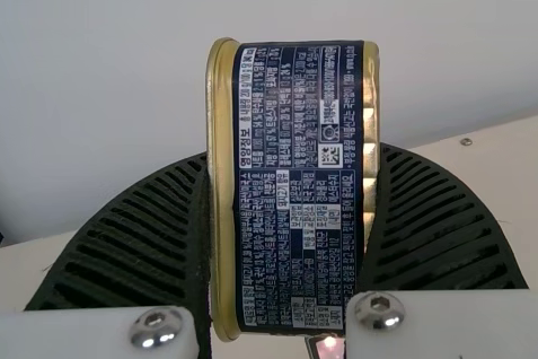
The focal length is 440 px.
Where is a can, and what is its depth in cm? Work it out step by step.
Pixel: (298, 189)
Edge pixels: (291, 42), (295, 334)
Span in the image = √((295 - 291)² + (334 - 42)²) = 292 px
True span ≈ 7.7 cm
Distance from the camera = focal length · true span / span in the image = 440 · 7.7 / 292 = 11.6 cm
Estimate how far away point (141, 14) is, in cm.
43.2
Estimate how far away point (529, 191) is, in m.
0.455
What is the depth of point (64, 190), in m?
0.509
